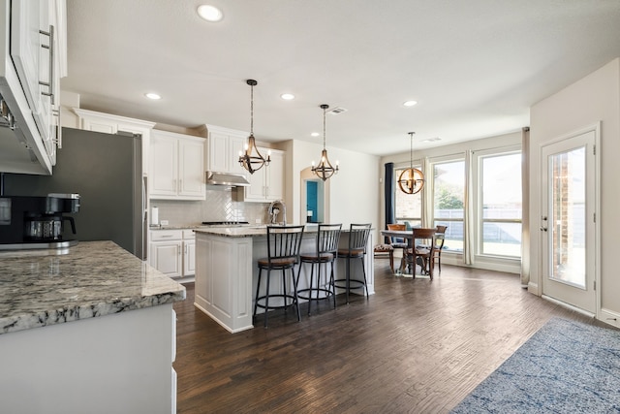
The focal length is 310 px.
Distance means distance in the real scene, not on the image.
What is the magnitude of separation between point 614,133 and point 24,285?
15.1 feet

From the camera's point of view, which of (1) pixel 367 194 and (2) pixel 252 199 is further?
(1) pixel 367 194

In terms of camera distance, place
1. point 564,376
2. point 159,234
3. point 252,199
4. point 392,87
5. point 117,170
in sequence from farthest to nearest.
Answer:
point 252,199, point 159,234, point 392,87, point 117,170, point 564,376

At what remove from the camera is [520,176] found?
5.81 m

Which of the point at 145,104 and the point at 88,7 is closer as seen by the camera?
the point at 88,7

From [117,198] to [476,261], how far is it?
6410 millimetres

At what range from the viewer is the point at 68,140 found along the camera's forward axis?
257 centimetres

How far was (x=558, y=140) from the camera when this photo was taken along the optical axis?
12.6 feet

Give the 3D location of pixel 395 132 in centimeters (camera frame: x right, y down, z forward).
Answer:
(162, -141, 580)

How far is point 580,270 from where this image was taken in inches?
140

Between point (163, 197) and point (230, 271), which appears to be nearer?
point (230, 271)

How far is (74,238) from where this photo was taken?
2.53 metres

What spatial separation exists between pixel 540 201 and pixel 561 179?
16.9 inches

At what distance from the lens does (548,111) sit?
159 inches

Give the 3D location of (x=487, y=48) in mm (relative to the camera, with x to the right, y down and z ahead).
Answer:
(1644, -1461, 2846)

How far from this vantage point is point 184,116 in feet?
16.1

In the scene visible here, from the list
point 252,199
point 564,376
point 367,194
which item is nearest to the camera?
point 564,376

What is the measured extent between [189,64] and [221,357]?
279 centimetres

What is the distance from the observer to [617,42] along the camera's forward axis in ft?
9.03

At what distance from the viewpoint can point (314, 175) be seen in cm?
635

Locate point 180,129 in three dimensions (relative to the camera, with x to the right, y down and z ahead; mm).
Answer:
(-2315, -1388, 5508)

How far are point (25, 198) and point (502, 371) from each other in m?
3.51

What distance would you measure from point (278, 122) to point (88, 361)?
477 cm
